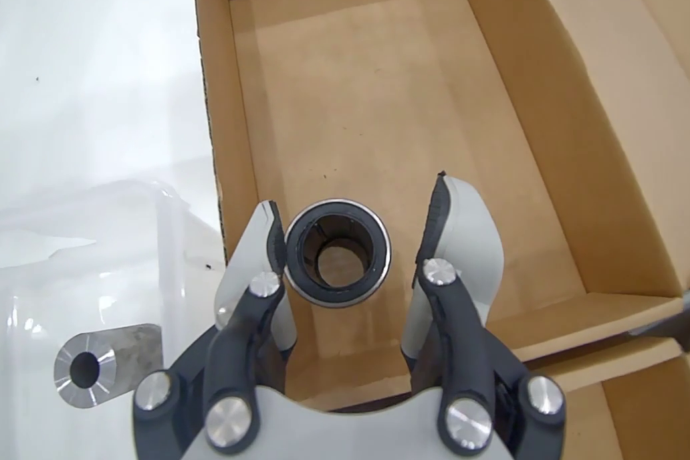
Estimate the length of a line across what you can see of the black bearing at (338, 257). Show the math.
Real size ≈ 5.0 cm
Endpoints: (337, 198), (340, 307)
Size in the image = √((340 - 337)² + (307 - 198)²) = 109 px
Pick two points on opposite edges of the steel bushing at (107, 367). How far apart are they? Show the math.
Real size ≈ 3.5 cm
Endpoints: (105, 329), (110, 399)
Size in the image = √((110 - 105)² + (399 - 329)²) = 70 px
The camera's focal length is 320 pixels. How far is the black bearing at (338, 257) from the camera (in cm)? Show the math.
Depth = focal length · real size / size in the image = 320 · 5.0 / 109 = 14.7 cm
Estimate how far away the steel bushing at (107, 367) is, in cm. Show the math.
Depth = focal length · real size / size in the image = 320 · 3.5 / 70 = 16.0 cm
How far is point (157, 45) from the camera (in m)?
0.266
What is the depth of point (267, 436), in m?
0.055
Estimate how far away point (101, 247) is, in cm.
22.1
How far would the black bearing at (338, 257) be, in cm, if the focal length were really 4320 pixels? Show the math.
Depth = focal length · real size / size in the image = 4320 · 5.0 / 109 = 198.2 cm
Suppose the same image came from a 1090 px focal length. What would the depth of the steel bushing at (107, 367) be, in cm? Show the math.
Depth = focal length · real size / size in the image = 1090 · 3.5 / 70 = 54.5 cm
